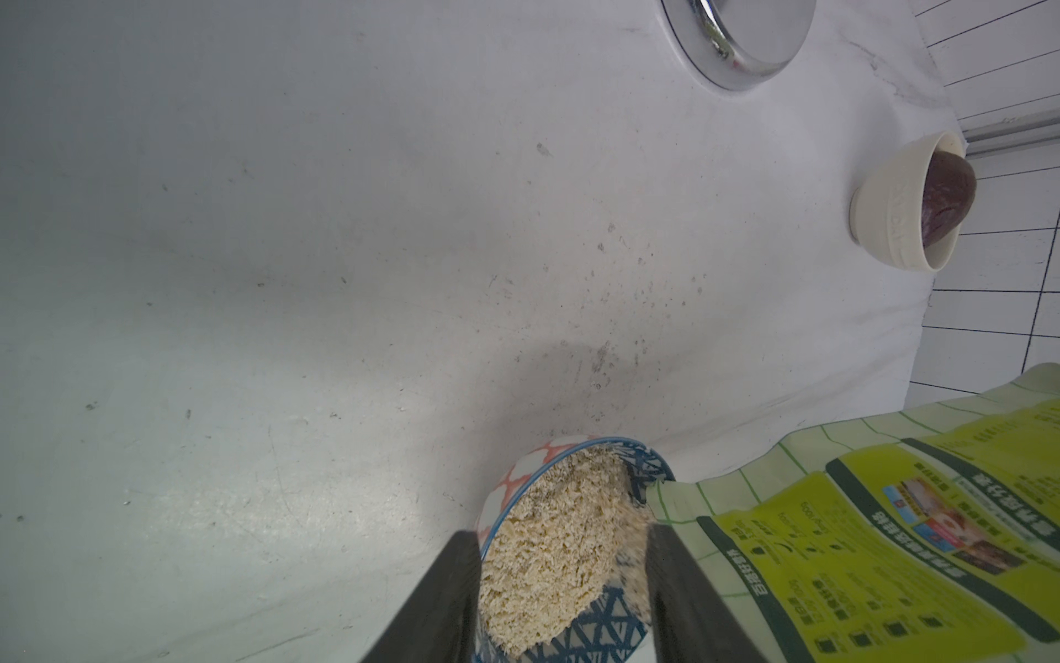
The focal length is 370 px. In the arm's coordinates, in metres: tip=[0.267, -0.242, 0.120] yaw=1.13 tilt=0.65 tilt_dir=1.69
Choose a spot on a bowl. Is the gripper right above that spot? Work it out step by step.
Bowl: at (885, 203)
Spot straight below the gripper: (434, 418)
Gap right in the image ≈ 0.383 m
Gap up in the image ≈ 0.120 m
Image right, in the arm's axes = (cos(yaw), sin(yaw)) = (cos(1.13), sin(1.13)) = (0.427, 0.904)
Image up, in the arm's axes = (-sin(yaw), cos(yaw)) = (-0.904, 0.427)
Move = gap right × image right + gap up × image up = 0.383 × (0.427, 0.904) + 0.120 × (-0.904, 0.427) = (0.055, 0.397) m
Goal = tip + move = (0.267, -0.242) + (0.055, 0.397) = (0.322, 0.155) m
Distance to move = √(0.055² + 0.397²) = 0.401 m
Lined up (within 0.02 m)? 0.401 ≥ 0.02, so no
